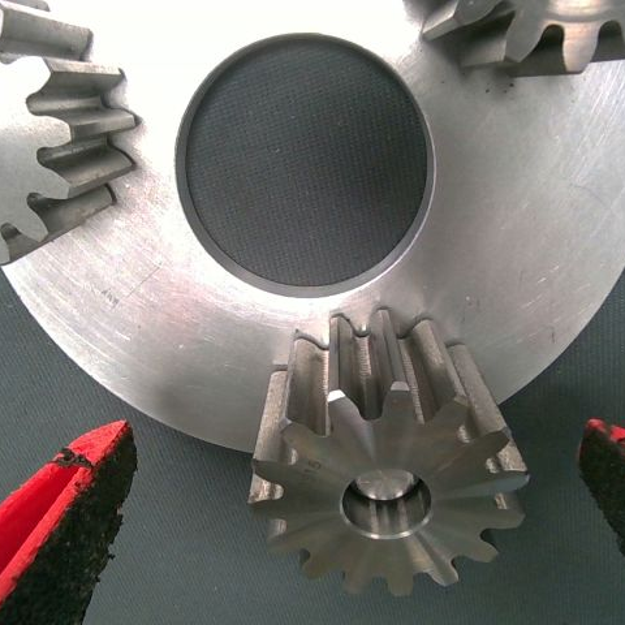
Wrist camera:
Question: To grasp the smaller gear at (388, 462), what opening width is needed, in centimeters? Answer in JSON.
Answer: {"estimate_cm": 4.6}

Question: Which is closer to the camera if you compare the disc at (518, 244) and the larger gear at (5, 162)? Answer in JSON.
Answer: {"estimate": "larger gear"}

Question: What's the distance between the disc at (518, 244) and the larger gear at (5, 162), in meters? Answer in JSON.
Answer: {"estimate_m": 0.094}

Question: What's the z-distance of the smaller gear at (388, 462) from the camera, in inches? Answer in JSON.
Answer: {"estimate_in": 3.3}

